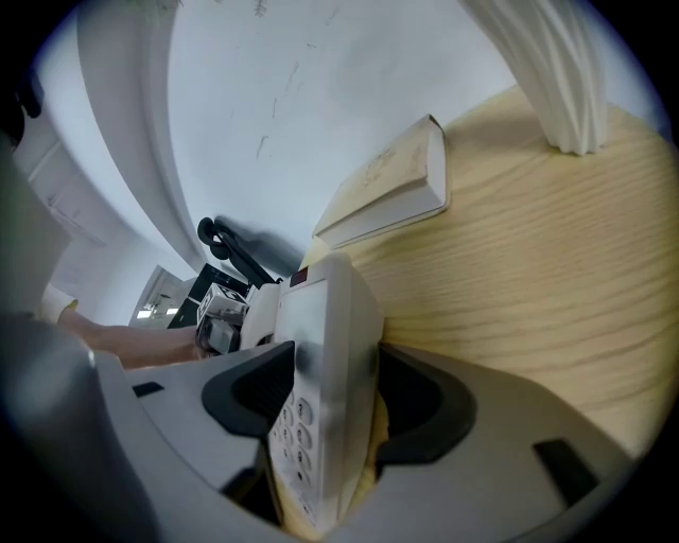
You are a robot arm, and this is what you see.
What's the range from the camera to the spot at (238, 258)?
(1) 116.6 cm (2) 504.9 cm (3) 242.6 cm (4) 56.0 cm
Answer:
(4) 56.0 cm
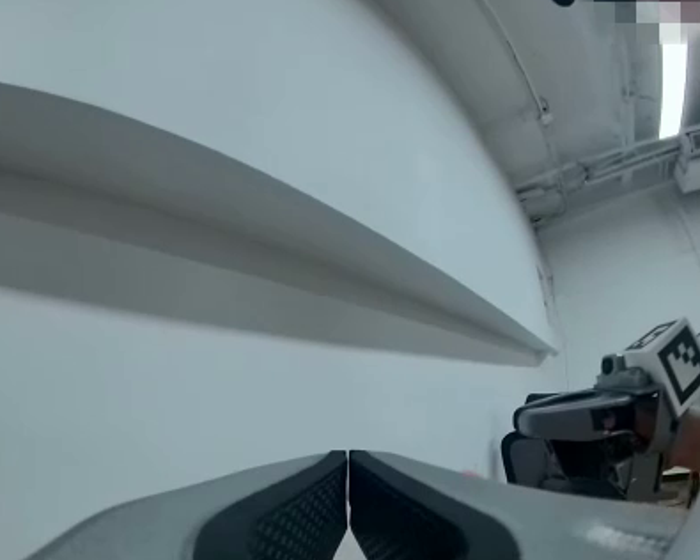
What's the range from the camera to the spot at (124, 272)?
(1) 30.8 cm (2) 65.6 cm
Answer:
(1) 30.8 cm
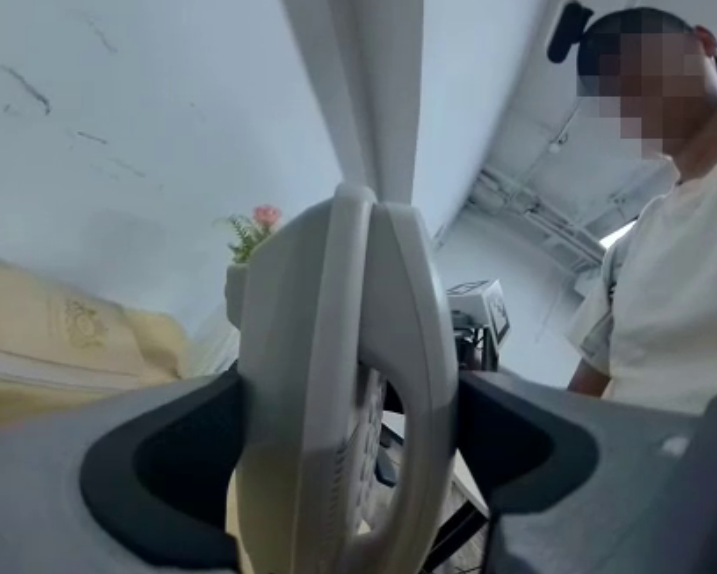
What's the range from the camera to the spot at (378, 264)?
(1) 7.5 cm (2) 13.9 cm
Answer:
(1) 7.5 cm
